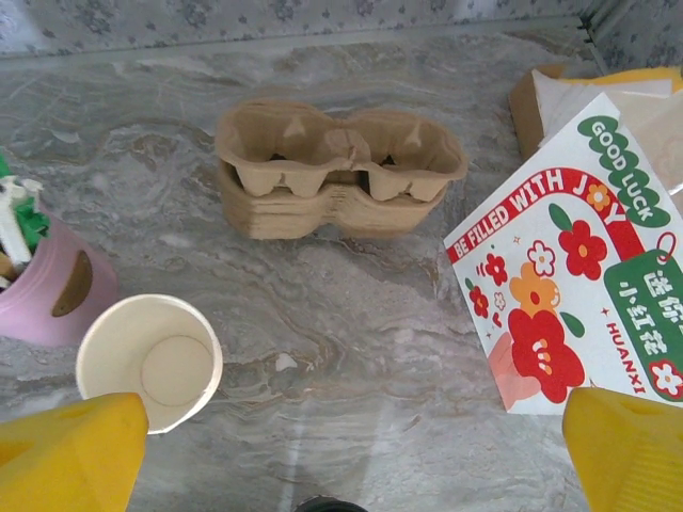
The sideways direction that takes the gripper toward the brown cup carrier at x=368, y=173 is right.
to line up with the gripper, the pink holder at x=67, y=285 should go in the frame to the right.
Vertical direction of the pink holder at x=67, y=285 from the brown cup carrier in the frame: down
